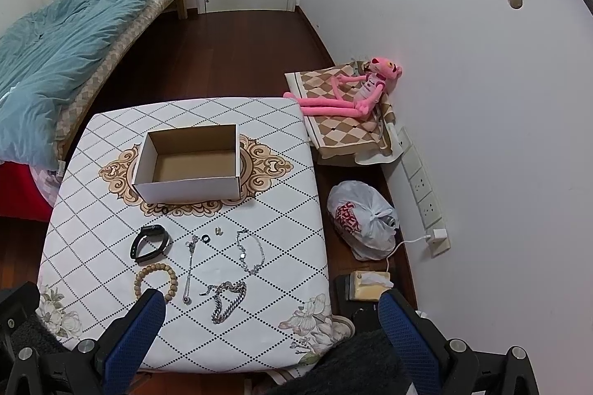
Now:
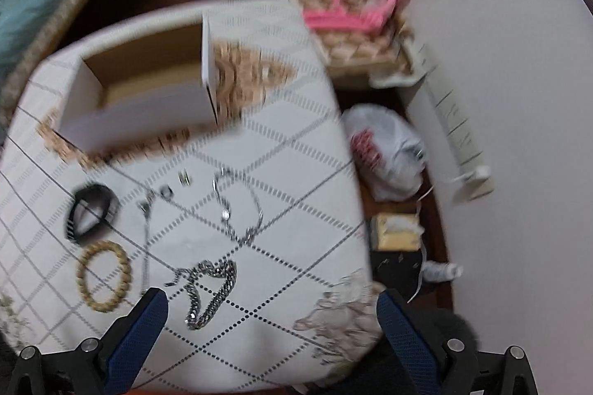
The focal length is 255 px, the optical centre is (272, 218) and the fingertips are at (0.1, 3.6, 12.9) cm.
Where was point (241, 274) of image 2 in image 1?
[249, 291]
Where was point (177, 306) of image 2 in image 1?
[206, 308]
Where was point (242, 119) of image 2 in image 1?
[256, 197]
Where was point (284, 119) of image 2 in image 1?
[281, 200]
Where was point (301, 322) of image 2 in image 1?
[283, 323]
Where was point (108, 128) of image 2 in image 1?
[167, 192]
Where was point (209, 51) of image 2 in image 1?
[239, 152]
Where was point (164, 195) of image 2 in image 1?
[204, 239]
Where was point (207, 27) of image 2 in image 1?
[239, 134]
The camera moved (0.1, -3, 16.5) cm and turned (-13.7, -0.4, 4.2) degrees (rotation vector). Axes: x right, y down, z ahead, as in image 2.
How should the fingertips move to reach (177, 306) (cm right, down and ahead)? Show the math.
In image 1: (206, 308)
Lens distortion: significant, but it mostly cancels in the depth
Corrected for the turn = (206, 308) rotated by (13.7, 0.4, -4.2) degrees = (216, 248)
Parallax in y = 248 - 306 = -58 px
Pixels from centre = 248 - 218 = 30 px
Depth = (focal length * move down - pixels from centre * move ahead) / parallax = (255 * (-3) - 30 * 16.5) / (-58) = (-765 - 495) / (-58) = -1260 / (-58) = 21.7 cm
Right of the camera ~ -8.9 cm
Down from the camera ~ 8.3 cm
Offset = (right, down, depth) - fingertips = (-8.9, 8.3, 21.7) - (0.1, 3.6, 12.9) = (-9.0, 4.7, 8.8) cm
If I closed now, would that point be between the fingertips? no
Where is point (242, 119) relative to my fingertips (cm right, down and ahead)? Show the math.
In image 1: (256, 197)
Lens distortion: too large to triangulate
Depth ~ 26.7 cm
Right of the camera ~ -3.2 cm
Down from the camera ~ -11.0 cm
Offset = (right, down, depth) - fingertips = (-3.2, -11.0, 26.7) - (0.1, 3.6, 12.9) = (-3.3, -14.6, 13.8) cm
If I closed now, would that point be between the fingertips? no
